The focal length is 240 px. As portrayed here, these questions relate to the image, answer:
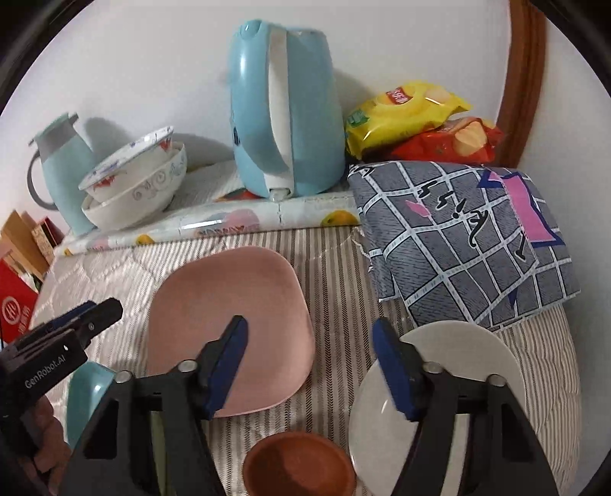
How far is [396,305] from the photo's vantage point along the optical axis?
0.198m

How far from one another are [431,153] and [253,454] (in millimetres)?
339

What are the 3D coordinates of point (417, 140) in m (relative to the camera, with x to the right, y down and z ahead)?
(0.137, -0.153, 0.251)

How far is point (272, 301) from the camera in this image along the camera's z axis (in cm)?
20.6

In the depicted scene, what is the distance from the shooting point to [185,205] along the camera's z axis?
0.308 meters

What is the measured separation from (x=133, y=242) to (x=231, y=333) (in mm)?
266

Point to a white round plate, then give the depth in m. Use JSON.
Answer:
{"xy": [458, 354], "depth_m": 0.128}

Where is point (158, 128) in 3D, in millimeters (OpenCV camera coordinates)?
(-274, -238, 311)

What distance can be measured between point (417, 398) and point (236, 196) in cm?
30.6

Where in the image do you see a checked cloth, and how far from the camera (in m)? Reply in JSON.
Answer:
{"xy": [465, 236], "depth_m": 0.188}

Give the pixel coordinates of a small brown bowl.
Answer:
(302, 465)

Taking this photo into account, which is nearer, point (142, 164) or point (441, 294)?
point (441, 294)

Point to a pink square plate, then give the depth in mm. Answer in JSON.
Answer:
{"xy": [229, 297], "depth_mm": 211}

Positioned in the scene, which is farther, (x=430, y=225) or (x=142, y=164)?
(x=142, y=164)

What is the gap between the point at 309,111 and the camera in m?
0.205

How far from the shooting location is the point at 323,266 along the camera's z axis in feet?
0.751

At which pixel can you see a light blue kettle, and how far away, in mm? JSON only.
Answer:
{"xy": [286, 115], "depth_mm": 197}

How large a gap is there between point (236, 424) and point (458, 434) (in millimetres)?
179

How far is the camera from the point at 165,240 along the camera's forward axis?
256mm

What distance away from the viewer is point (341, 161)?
27.1cm

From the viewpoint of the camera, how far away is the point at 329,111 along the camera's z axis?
8.68 inches

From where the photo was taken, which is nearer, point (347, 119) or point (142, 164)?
point (142, 164)
